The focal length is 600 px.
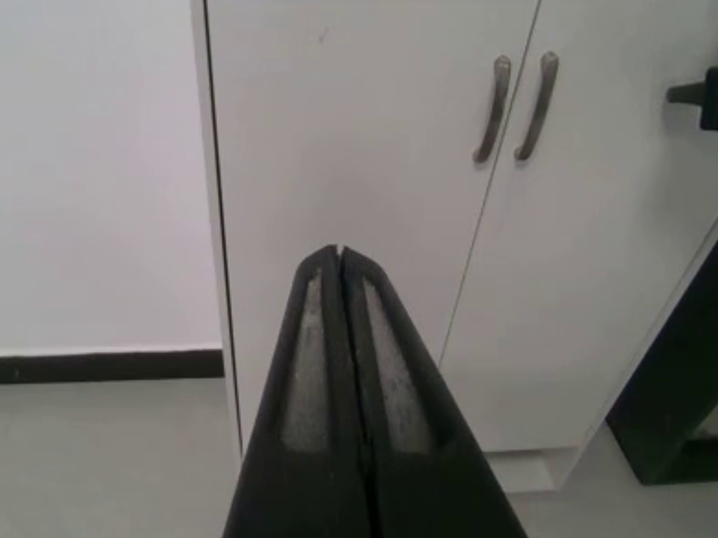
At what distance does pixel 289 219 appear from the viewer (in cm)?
58.3

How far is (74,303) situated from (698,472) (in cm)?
114.7

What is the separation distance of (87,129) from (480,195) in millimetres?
546

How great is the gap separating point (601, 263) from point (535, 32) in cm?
30.4

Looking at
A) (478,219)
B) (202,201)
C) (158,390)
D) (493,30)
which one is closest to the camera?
(493,30)

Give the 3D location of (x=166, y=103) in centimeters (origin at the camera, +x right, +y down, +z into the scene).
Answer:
(-26.5, -22.6, 80.3)

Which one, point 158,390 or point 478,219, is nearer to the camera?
point 478,219

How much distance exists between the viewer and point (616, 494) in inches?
43.48

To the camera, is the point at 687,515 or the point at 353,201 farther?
the point at 687,515

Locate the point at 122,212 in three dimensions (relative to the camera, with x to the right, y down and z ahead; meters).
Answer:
(-0.370, -0.089, 0.902)

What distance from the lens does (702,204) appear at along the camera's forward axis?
682 mm

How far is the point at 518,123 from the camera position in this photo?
571 mm

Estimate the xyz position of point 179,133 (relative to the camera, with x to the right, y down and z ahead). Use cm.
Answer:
(-25.7, -19.3, 83.4)

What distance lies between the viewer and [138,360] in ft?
3.656

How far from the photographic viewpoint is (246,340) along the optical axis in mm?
687

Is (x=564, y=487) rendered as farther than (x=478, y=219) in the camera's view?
Yes

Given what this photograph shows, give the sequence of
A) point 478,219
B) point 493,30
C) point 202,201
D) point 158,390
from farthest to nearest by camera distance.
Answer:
1. point 158,390
2. point 202,201
3. point 478,219
4. point 493,30

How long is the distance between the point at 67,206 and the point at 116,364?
1.203ft

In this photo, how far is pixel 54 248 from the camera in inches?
36.37

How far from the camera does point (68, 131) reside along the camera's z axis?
0.802 m

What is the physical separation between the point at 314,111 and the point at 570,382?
0.566 meters

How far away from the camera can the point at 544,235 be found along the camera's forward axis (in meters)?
0.671

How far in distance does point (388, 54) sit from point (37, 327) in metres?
0.854
